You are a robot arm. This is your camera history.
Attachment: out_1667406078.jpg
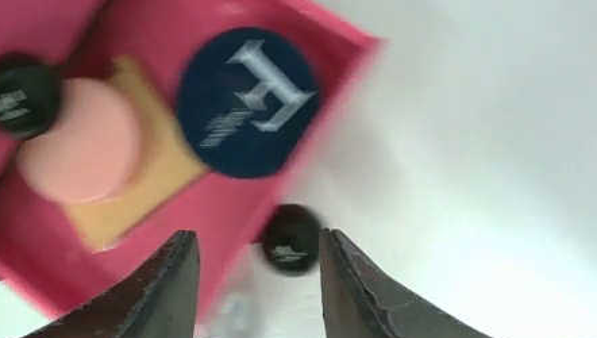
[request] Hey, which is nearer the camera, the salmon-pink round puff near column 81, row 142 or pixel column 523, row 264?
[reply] the salmon-pink round puff near column 81, row 142
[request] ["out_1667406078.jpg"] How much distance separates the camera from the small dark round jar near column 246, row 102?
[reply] approximately 23.7 centimeters
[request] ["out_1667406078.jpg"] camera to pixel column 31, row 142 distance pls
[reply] approximately 24.4 centimeters
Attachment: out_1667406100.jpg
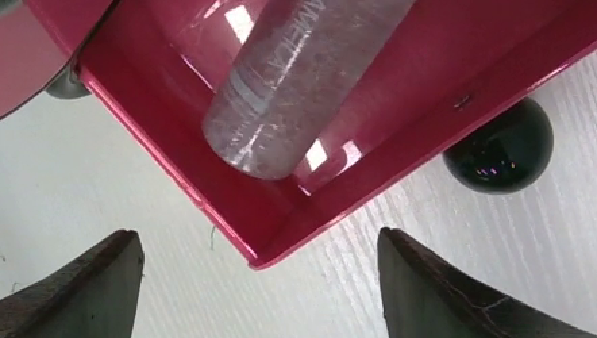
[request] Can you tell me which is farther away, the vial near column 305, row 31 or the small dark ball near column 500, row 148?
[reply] the small dark ball
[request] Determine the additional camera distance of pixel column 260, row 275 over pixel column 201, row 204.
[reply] approximately 5.1 centimeters
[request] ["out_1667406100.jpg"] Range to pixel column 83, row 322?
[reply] approximately 10.0 centimeters
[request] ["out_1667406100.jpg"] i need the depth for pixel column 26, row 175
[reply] approximately 27.4 centimeters
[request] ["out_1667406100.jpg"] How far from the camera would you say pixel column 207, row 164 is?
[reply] approximately 20.4 centimeters
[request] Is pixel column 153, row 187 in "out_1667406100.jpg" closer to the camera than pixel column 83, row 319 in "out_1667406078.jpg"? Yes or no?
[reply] no
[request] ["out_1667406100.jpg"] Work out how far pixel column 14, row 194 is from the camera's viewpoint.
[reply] approximately 28.1 centimeters
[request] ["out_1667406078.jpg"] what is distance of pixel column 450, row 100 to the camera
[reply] approximately 31.0 centimeters
